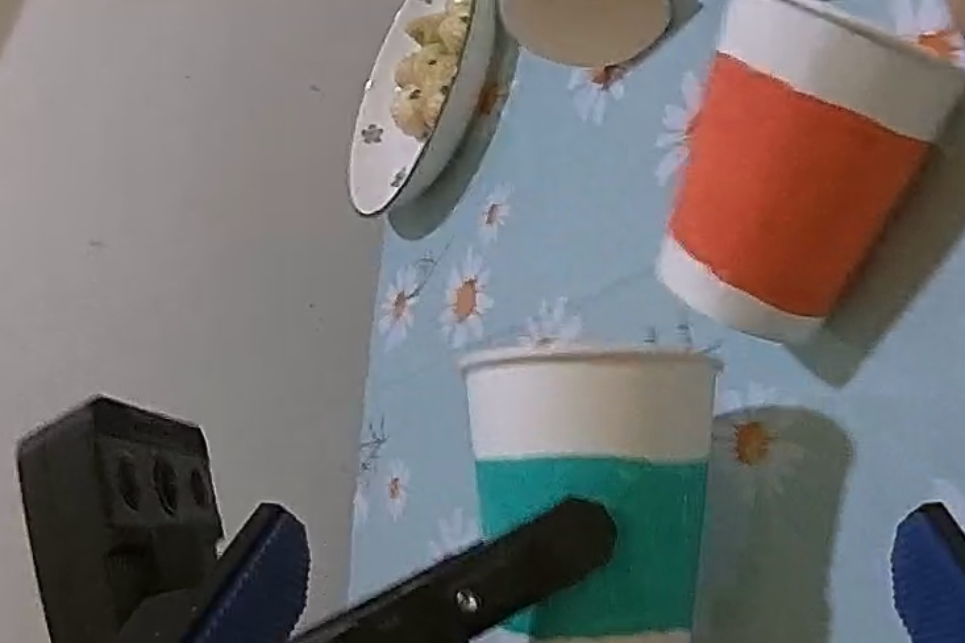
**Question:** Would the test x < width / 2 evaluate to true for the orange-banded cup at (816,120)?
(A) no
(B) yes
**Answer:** (A) no

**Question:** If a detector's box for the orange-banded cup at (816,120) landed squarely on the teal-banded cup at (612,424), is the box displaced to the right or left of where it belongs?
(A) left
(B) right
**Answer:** (A) left

